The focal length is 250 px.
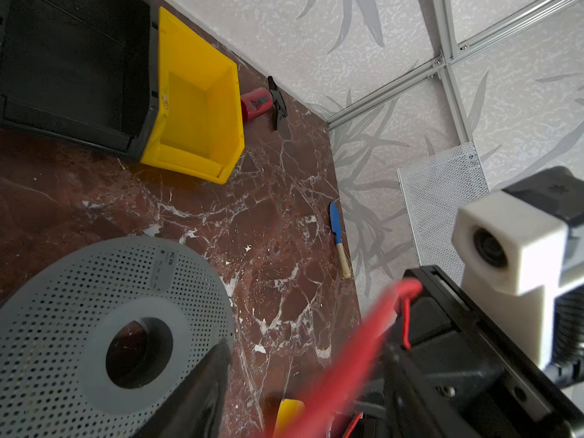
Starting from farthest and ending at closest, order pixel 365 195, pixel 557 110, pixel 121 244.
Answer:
pixel 365 195
pixel 557 110
pixel 121 244

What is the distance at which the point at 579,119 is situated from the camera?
1.667 ft

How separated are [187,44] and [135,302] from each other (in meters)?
0.330

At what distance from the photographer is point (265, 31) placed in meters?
0.546

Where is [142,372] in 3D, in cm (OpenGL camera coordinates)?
(-14.6, -14.2, -25.2)

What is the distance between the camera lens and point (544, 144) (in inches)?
21.37

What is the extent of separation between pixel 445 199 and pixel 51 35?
78.4 centimetres

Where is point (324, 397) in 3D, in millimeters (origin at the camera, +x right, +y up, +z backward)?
(15, -78, -114)

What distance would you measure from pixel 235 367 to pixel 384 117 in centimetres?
76.7

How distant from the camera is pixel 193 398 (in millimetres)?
70

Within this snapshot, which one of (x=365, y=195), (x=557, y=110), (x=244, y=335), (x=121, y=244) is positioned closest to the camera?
(x=121, y=244)

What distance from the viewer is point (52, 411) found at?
0.183 metres

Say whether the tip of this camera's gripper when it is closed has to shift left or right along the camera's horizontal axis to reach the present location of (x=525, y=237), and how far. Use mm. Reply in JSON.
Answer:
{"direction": "right", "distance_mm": 81}

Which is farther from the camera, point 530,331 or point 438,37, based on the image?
point 438,37

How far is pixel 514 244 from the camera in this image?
86 millimetres

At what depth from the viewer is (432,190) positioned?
0.672 metres

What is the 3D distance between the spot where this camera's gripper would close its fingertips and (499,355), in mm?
111

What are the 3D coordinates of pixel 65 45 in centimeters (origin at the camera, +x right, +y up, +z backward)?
(-26.0, 18.8, -29.7)

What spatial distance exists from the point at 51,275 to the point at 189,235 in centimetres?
17.2

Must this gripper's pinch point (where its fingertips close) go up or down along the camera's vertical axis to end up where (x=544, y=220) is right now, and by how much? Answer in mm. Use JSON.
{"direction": "up", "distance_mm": 50}

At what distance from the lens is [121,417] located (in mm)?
210

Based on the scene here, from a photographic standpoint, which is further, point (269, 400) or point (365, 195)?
point (365, 195)

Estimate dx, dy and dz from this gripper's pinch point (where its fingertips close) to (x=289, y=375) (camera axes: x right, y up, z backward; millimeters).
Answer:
(-8, -216, -356)

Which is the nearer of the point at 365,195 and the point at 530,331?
the point at 530,331

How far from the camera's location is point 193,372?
0.260ft

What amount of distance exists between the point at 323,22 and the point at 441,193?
49.4 centimetres

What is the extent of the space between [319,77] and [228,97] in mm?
398
